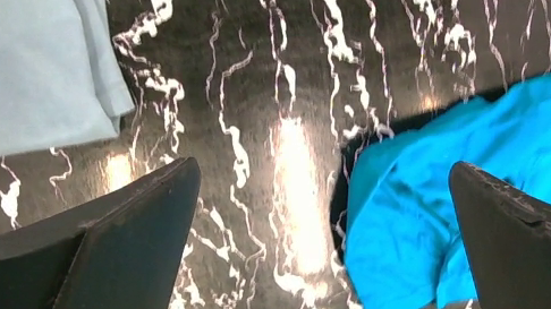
The forward offset of the cloth at (44, 80) from the gripper's fingertips along the approach axis is 13.6 centimetres.
The cloth at (44, 80) is positioned to the gripper's left.
